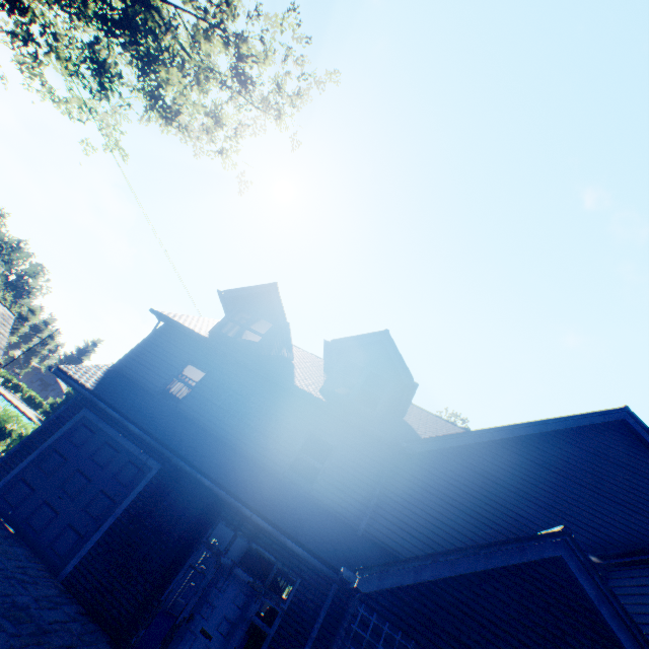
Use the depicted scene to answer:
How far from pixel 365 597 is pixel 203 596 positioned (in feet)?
14.2

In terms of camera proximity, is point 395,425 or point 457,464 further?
point 395,425

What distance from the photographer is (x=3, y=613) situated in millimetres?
5391

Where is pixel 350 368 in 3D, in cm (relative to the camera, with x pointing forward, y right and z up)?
(1269, 101, -172)

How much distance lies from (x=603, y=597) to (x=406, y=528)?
401 cm

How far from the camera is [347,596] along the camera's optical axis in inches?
289

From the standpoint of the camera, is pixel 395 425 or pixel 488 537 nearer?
pixel 488 537

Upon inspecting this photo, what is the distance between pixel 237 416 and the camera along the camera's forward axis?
1013 centimetres

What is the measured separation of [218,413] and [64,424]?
15.3 feet

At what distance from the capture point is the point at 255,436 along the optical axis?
9.69 metres

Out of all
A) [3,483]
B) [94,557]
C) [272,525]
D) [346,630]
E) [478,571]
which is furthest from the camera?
[3,483]

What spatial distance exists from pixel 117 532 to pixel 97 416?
3.61 meters

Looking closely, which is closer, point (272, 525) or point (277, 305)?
point (272, 525)

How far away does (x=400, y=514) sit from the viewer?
27.6 ft

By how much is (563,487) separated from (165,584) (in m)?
10.4

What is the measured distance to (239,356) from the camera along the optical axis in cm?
1105

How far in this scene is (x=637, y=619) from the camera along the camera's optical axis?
644 centimetres

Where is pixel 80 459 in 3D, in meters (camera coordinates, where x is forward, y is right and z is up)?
(9.34, -7.02, -3.89)

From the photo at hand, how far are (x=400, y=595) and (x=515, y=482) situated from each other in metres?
5.27

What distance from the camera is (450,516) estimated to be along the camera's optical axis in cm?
837

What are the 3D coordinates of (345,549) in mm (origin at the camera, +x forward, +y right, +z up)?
(7312, 468, -5062)

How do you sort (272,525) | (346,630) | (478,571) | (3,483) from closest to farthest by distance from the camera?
(346,630), (478,571), (272,525), (3,483)

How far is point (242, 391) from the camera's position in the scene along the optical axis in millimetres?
10680
